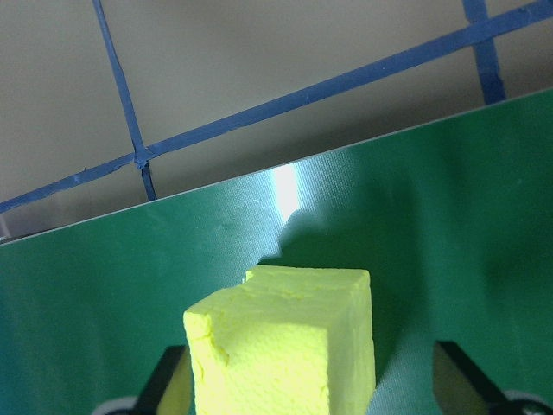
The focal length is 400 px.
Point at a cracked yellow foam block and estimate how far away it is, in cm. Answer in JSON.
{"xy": [281, 341], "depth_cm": 13.7}
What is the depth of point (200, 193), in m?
0.21
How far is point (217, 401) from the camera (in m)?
0.15
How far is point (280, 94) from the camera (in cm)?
25.5
